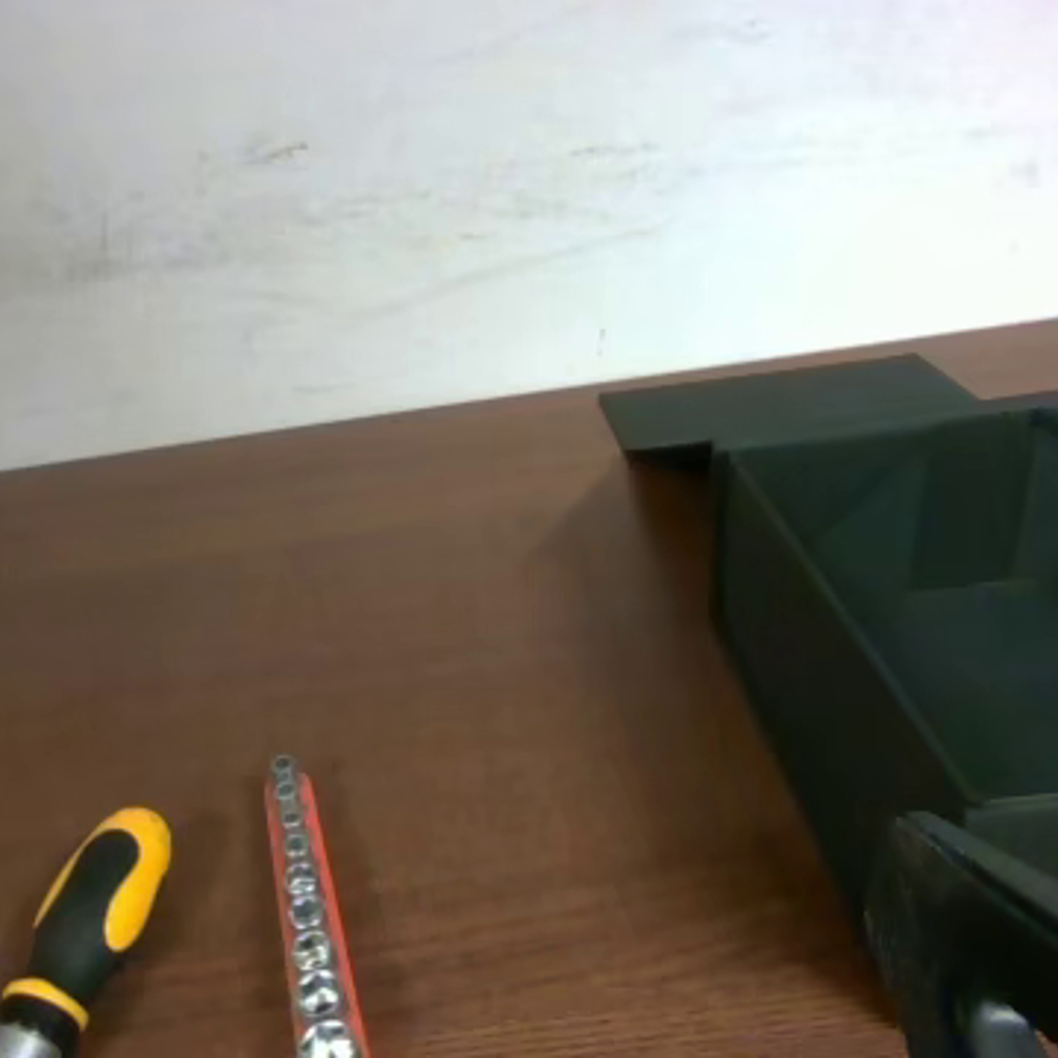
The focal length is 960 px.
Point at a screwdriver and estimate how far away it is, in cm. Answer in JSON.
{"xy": [95, 909], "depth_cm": 26.9}
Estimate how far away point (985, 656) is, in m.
0.349
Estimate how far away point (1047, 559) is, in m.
0.383
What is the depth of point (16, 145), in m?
0.533
